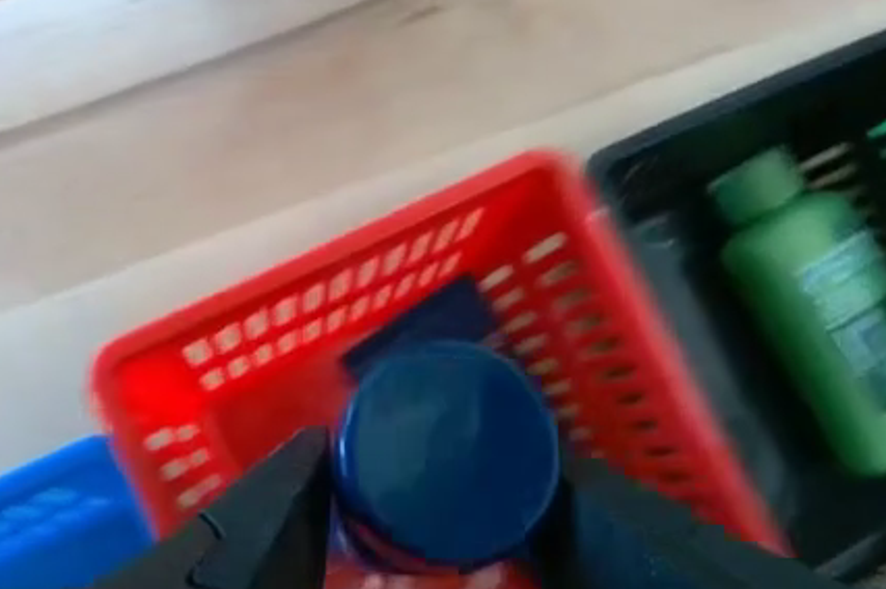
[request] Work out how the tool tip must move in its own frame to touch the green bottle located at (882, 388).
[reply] Shift 0.142 m to the right, 0.025 m down and 0.083 m forward.
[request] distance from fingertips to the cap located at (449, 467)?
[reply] About 0.027 m.
